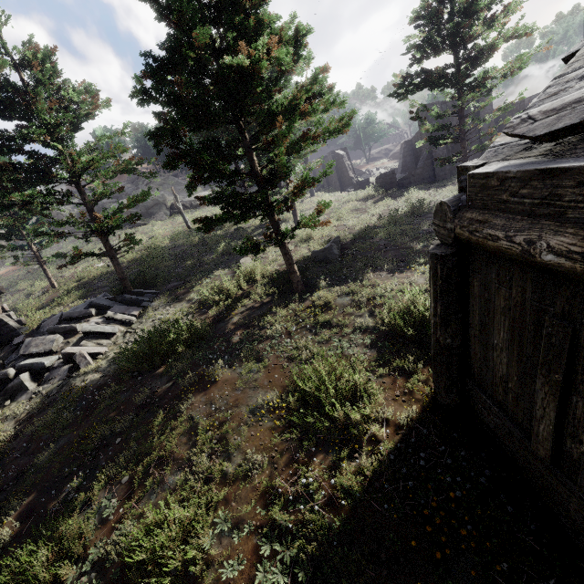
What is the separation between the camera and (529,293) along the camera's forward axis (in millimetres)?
2758

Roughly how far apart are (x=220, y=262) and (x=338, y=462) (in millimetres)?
12863

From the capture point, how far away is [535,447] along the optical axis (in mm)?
3062

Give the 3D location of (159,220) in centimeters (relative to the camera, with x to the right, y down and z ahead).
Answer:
(-1809, -976, 3978)

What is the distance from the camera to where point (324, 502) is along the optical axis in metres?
3.90

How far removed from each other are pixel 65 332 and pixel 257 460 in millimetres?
10117

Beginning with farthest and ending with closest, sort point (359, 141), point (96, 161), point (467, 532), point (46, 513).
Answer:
point (359, 141) > point (96, 161) > point (46, 513) > point (467, 532)

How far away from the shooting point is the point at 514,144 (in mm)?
3092

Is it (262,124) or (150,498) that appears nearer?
(150,498)

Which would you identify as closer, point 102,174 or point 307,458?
point 307,458

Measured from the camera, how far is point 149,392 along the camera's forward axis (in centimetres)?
715

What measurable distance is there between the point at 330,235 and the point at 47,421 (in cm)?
1370

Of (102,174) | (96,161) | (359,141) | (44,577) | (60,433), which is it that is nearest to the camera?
(44,577)

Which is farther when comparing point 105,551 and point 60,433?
point 60,433

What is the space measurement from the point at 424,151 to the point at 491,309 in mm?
26159

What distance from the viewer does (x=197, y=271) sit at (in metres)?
15.4

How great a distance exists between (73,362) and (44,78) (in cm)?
1029

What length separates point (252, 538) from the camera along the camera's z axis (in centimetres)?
375

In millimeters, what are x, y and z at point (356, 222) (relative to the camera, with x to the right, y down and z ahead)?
(3911, -4243, 17750)

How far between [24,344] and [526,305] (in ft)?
46.7

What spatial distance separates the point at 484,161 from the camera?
3.32 m

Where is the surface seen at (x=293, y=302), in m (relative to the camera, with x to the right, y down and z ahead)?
(0.04, 0.33, 9.30)

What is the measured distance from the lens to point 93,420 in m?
6.88
